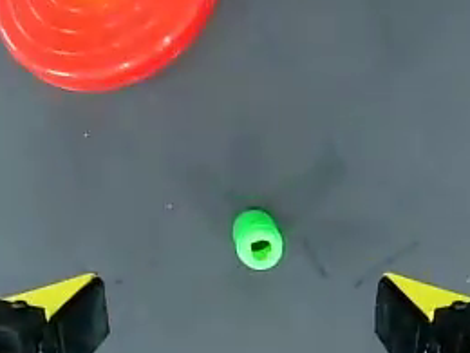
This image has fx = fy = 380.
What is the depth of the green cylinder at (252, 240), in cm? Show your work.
Actual size ~ 2.5 cm
Edge pixels: (234, 247), (280, 231)
Size in the image = sqrt((280 - 234)**2 + (247 - 231)**2) = 49 px
Distance = focal length * actual size / size in the image = 380 * 2.5 / 49 = 19.4 cm
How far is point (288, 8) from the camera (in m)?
0.254
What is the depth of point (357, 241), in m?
0.253
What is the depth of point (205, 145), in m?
0.247
